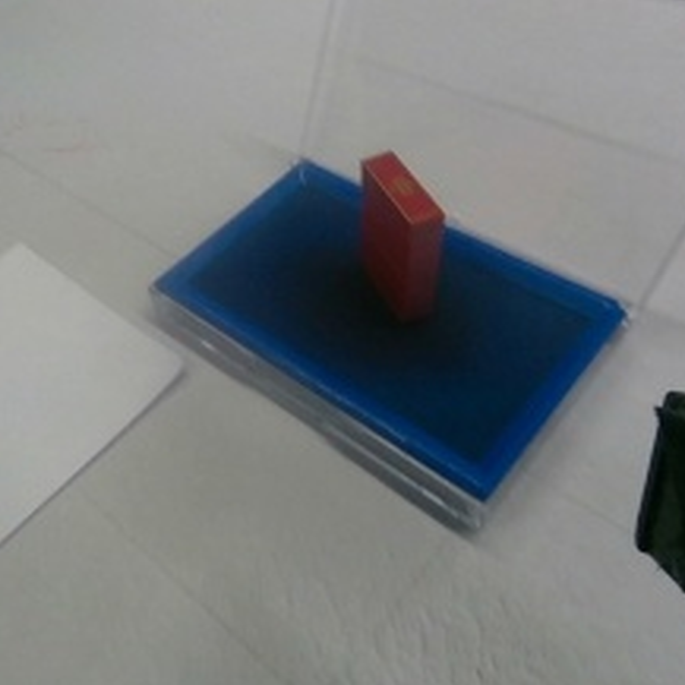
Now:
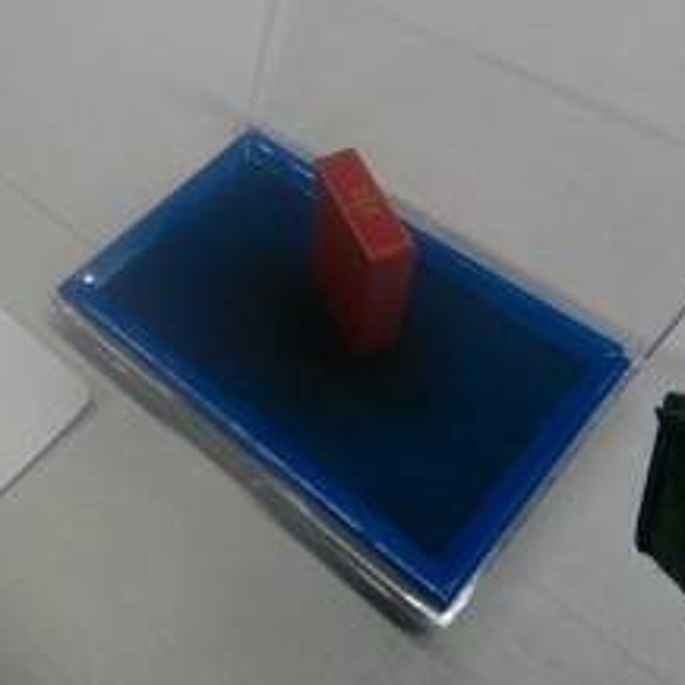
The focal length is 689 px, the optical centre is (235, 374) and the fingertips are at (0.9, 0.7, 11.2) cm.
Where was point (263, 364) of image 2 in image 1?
[325, 329]
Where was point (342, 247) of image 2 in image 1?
[386, 225]
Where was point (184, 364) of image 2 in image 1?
[262, 332]
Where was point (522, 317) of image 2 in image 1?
[533, 284]
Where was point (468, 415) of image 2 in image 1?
[494, 358]
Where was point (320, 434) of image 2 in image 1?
[374, 376]
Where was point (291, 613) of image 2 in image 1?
[358, 521]
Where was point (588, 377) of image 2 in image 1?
[592, 328]
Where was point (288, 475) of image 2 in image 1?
[351, 407]
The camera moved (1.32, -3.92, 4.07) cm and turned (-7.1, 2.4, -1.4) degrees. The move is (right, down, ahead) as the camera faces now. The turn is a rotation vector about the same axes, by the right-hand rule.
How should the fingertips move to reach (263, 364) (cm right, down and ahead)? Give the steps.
Same point in image 1: (325, 329)
Lens distortion: small
With the camera's turn undone = (325, 329) rotated by (7.1, -2.4, 1.4) degrees = (299, 244)
Shift in y = 244 - 364 = -120 px
Pixels from centre = 244 - 374 = -130 px
Depth = (focal length × move down - pixels from centre × move ahead) / shift = (689 × (-3.92) - (-130) × 4.07) / (-120) = (-2700.88 - (-529.1)) / (-120) = -2171.78 / (-120) = 18.1 cm
Right of the camera = (x - centre x) × depth / focal length = (263 - 235) × 18.1 / 689 = 0.7 cm
Down from the camera = (y - centre y) × depth / focal length = (364 - 374) × 18.1 / 689 = -0.3 cm
From the fingertips = (right, down, depth) - fingertips = (0.7, -0.3, 18.1) - (0.9, 0.7, 11.2) = (-0.2, -1.0, 6.9) cm
Is that point where the fingertips would close? no
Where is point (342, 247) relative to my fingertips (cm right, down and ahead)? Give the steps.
Same point in image 1: (386, 225)
Lens distortion: small
With the camera's turn undone = (386, 225) rotated by (7.1, -2.4, 1.4) degrees = (365, 138)
Shift in y = 138 - 247 = -109 px
Pixels from centre = 138 - 374 = -236 px
Depth = (focal length × move down - pixels from centre × move ahead) / shift = (689 × (-3.92) - (-236) × 4.07) / (-109) = (-2700.88 - (-960.52)) / (-109) = -1740.36 / (-109) = 16.0 cm
Right of the camera = (x - centre x) × depth / focal length = (342 - 235) × 16.0 / 689 = 2.5 cm
Down from the camera = (y - centre y) × depth / focal length = (247 - 374) × 16.0 / 689 = -2.9 cm
From the fingertips = (right, down, depth) - fingertips = (2.5, -2.9, 16.0) - (0.9, 0.7, 11.2) = (1.6, -3.6, 4.8) cm
Is that point where the fingertips would close? no
